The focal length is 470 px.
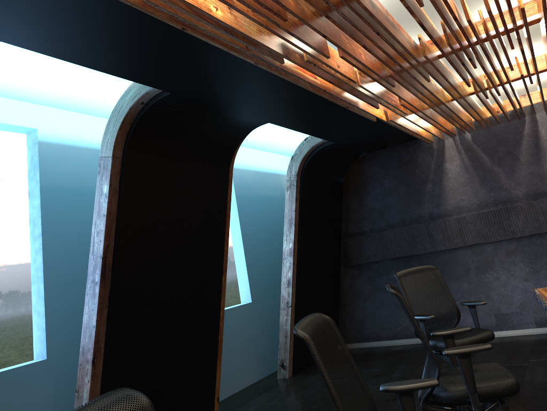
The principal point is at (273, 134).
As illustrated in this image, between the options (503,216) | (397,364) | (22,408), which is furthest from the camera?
(503,216)

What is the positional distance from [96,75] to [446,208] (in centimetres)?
545

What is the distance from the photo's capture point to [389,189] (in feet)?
25.5

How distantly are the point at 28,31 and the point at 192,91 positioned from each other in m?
1.49

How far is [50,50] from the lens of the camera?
2973 millimetres

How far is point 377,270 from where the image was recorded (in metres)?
7.70

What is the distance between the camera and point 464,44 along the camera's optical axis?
3938mm

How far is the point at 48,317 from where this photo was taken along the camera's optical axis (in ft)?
14.5

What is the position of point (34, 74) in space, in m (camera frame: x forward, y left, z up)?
(4.33, 2.20, 0.56)

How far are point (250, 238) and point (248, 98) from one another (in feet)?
12.1

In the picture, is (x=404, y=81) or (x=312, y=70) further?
(x=404, y=81)

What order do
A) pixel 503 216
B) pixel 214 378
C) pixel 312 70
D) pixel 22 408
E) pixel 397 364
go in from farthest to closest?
pixel 503 216
pixel 397 364
pixel 214 378
pixel 22 408
pixel 312 70

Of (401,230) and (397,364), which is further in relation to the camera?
(401,230)

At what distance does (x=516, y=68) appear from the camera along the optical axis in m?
5.51

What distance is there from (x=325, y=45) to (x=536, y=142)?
187 inches

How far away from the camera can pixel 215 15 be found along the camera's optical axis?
2.71m

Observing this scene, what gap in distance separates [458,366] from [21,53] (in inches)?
166

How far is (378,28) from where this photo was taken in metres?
3.30

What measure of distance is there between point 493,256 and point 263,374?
12.4ft

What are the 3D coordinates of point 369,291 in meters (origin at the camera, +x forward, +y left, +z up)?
(7.72, -1.59, -2.58)

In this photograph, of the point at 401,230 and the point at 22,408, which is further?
the point at 401,230

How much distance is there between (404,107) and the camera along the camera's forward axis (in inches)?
213

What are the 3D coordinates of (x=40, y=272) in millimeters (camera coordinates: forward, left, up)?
(4524, 2252, -1321)
